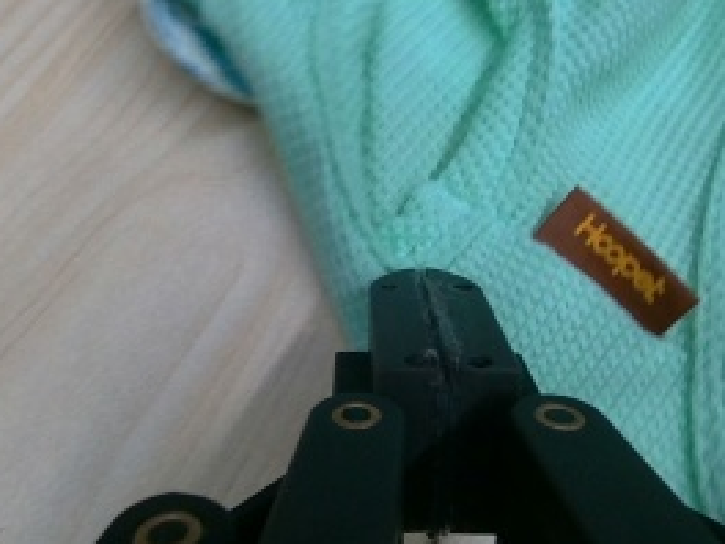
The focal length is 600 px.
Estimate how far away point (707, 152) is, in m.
0.119
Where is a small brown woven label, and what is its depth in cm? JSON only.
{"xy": [616, 256], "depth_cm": 10.5}
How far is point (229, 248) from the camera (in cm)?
12.0
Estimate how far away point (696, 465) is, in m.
0.096
